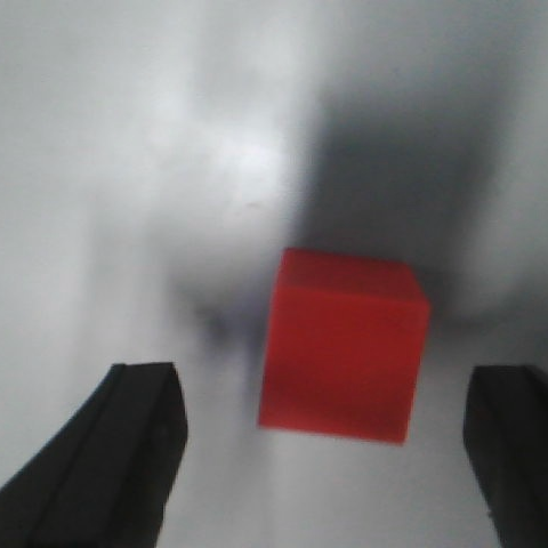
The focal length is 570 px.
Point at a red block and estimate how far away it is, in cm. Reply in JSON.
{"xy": [349, 316], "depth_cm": 12.1}
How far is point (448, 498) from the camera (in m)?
0.179
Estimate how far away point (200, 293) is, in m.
0.162
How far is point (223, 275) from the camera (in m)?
0.160
